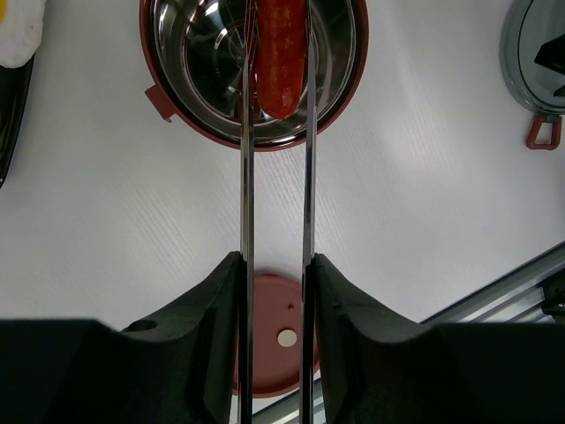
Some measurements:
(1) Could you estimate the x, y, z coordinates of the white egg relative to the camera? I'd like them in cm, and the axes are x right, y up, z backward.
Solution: -18.4, 14.0, -23.9
